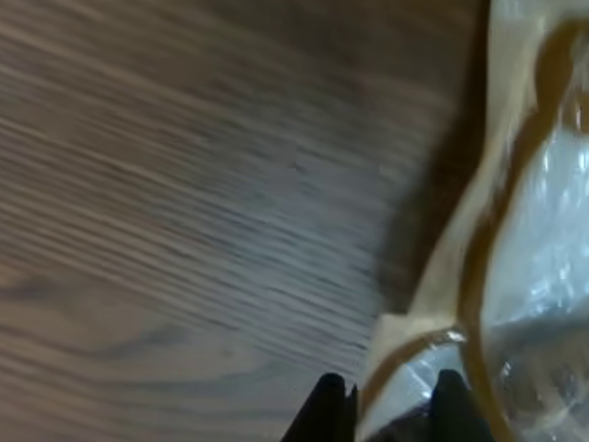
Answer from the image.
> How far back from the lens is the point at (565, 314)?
Roughly 105 millimetres
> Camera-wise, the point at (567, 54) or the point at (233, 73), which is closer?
The point at (567, 54)
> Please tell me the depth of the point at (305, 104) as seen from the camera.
Roughly 118 millimetres
